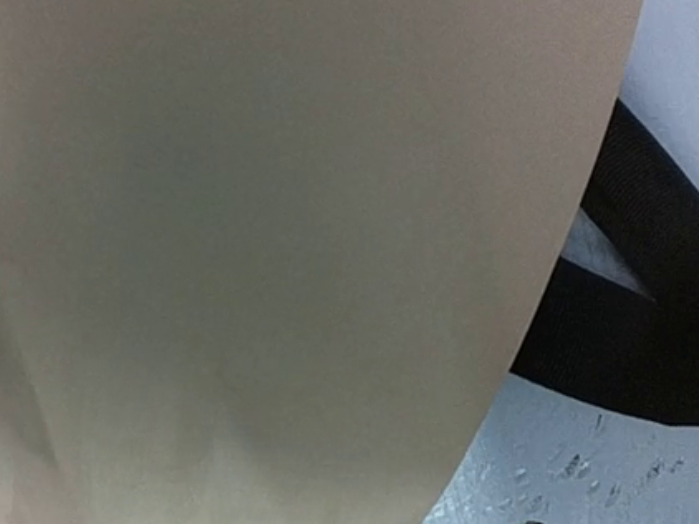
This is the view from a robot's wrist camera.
- what is distance of the surface at (x=244, y=332) to the camera
[millimetres] Reply in plain English.
- The surface at (x=244, y=332) lies at roughly 115 mm from the camera.
- Depth to the surface at (x=385, y=481), please. [millimetres] Reply in plain English.
- In this image, the depth of the surface at (x=385, y=481) is roughly 129 mm.
- Depth estimate for the surface at (x=72, y=408), please. [millimetres] Reply in plain English.
- From the viewpoint of this photo, the surface at (x=72, y=408) is 120 mm away.
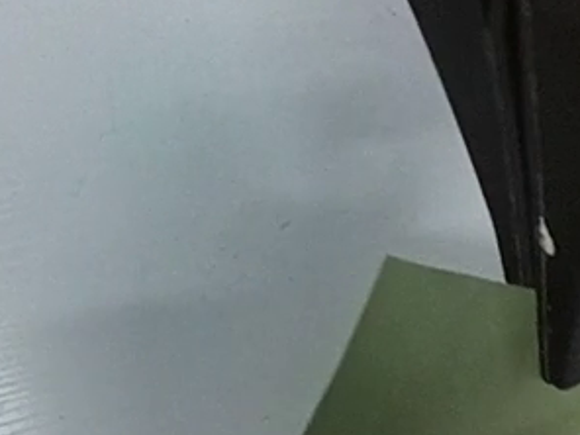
- what is distance of the surface at (x=289, y=12) to the camera
[millimetres] Reply in plain English.
- The surface at (x=289, y=12) lies at roughly 288 mm from the camera.
- Depth to the surface at (x=394, y=198), please. [millimetres] Reply in plain English.
- In this image, the depth of the surface at (x=394, y=198) is roughly 293 mm.
- Depth estimate for the surface at (x=265, y=332), please. [millimetres] Reply in plain English.
- From the viewpoint of this photo, the surface at (x=265, y=332) is 266 mm away.
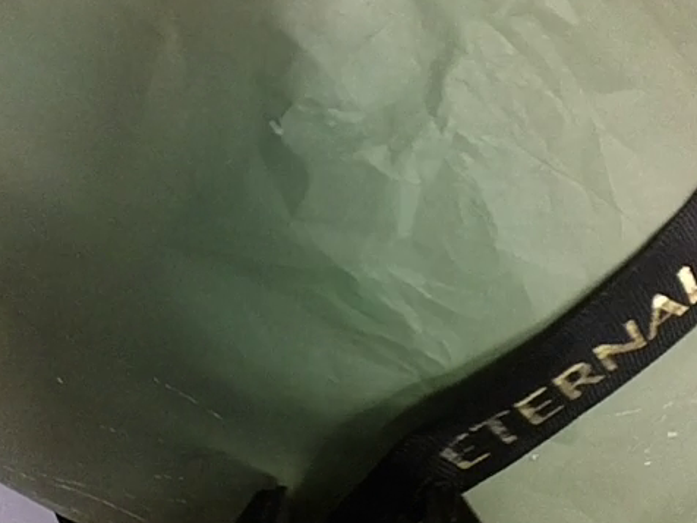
- what is distance of the surface at (x=84, y=366) to the camera
[millimetres] Reply in plain English.
- The surface at (x=84, y=366) lies at roughly 87 mm from the camera.
- Depth to the surface at (x=363, y=406), please. [millimetres] Reply in plain English.
- In this image, the depth of the surface at (x=363, y=406) is roughly 86 mm.
- Depth estimate for the surface at (x=54, y=405), please. [millimetres] Reply in plain English.
- From the viewpoint of this photo, the surface at (x=54, y=405) is 89 mm away.
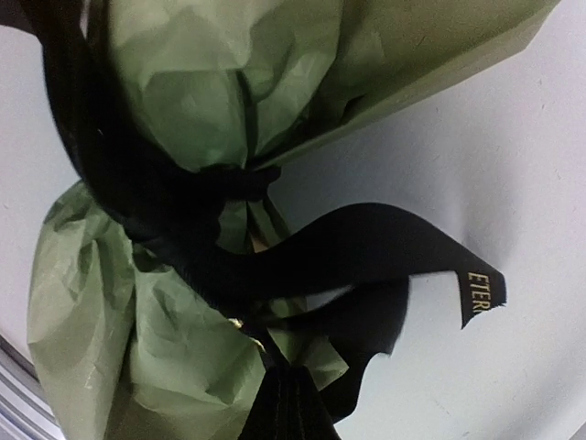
- what is distance of the surface at (x=127, y=77) to the camera
[millimetres] Reply in plain English.
- The surface at (x=127, y=77) lies at roughly 96 mm from the camera.
- Depth to the surface at (x=500, y=20), please. [millimetres] Reply in plain English.
- In this image, the depth of the surface at (x=500, y=20) is roughly 107 mm.
- Depth estimate for the surface at (x=60, y=224), please. [millimetres] Reply in plain English.
- From the viewpoint of this photo, the surface at (x=60, y=224) is 99 mm away.
